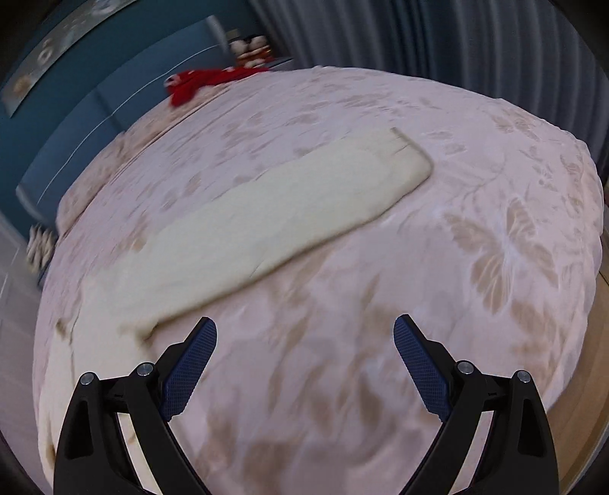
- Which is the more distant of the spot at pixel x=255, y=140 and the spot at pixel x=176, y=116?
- the spot at pixel x=176, y=116
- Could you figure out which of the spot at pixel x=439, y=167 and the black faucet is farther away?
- not in view
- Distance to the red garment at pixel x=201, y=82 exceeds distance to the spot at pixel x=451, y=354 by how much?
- approximately 34 inches
